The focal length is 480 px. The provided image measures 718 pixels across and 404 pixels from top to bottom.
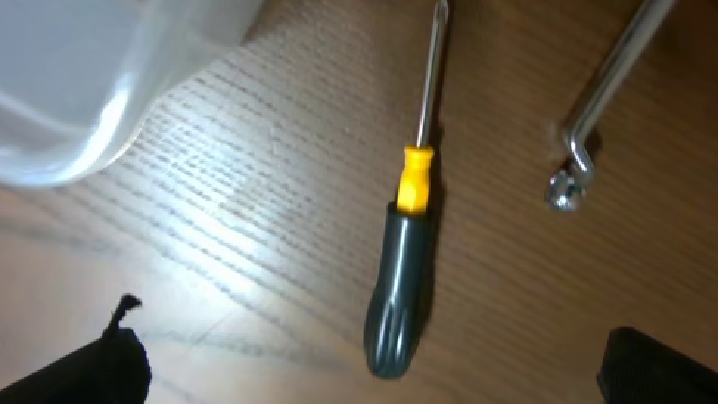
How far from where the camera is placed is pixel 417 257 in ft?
0.59

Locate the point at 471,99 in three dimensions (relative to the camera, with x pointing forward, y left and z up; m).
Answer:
(0.172, -0.041, 0.037)

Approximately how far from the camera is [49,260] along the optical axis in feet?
0.70

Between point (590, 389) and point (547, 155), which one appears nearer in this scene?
point (547, 155)

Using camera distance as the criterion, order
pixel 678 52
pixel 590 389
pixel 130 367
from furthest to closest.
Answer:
pixel 590 389 → pixel 678 52 → pixel 130 367

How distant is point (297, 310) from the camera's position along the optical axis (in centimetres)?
21.4

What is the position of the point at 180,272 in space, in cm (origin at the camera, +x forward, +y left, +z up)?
(21.0, 7.7, -3.0)

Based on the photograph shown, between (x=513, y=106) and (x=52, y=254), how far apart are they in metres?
0.20

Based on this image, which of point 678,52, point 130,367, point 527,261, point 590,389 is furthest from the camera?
point 590,389

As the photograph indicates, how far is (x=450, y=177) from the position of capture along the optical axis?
18.4 centimetres

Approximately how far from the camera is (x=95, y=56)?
176 millimetres

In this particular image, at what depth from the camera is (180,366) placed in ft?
0.76

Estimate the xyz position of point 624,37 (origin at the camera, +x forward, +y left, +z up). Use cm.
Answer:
(15.9, -9.1, 5.6)

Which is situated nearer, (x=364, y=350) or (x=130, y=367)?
(x=130, y=367)

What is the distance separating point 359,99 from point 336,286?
8.1cm

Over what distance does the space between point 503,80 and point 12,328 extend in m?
0.25

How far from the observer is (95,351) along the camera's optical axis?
0.08 metres

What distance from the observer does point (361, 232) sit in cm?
19.6

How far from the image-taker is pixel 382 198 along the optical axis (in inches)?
7.47

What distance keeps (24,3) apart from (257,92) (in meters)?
0.09

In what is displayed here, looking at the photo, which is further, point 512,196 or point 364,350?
point 364,350

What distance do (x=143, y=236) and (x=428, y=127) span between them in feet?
0.42

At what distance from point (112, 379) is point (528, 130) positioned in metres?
0.15
